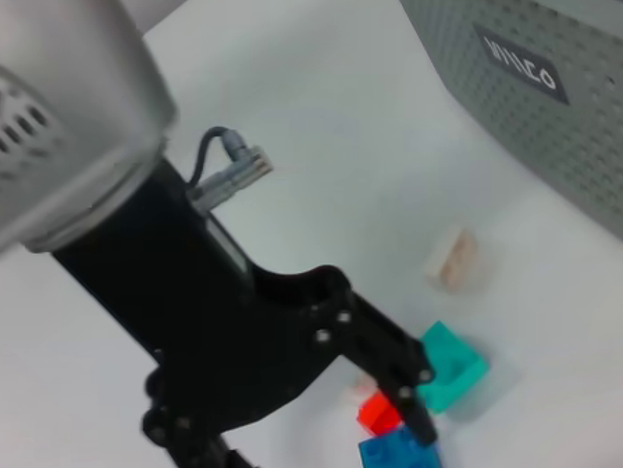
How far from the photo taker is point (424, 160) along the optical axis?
0.479 metres

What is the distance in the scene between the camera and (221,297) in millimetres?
251

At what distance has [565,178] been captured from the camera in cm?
37.9

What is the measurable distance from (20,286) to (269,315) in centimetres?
39.7

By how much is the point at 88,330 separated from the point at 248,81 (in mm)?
219

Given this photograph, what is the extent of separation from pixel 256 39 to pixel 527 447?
40.9 cm

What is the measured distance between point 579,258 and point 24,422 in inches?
13.19

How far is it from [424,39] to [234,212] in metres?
0.163

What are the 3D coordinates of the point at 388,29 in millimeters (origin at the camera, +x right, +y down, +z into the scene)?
(52, -138, 575)

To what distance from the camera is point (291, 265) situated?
0.480 metres

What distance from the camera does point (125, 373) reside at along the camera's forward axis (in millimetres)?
491

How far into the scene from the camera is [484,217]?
0.432 metres

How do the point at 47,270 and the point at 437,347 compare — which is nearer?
the point at 437,347

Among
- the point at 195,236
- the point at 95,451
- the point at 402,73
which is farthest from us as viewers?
the point at 402,73

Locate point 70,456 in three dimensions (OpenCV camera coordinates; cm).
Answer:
(-13.6, 12.5, 47.1)

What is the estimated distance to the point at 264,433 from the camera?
1.359ft

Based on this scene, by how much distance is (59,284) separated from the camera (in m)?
0.582

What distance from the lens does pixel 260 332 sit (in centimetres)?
26.2

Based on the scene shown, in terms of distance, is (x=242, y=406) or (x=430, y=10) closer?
(x=242, y=406)

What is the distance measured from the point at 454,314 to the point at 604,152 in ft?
0.380

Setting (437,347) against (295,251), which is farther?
(295,251)

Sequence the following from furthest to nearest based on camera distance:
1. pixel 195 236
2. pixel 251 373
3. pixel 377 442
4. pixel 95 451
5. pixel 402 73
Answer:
pixel 402 73, pixel 95 451, pixel 377 442, pixel 251 373, pixel 195 236

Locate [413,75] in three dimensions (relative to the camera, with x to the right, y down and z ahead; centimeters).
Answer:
(6.4, -9.9, 53.2)
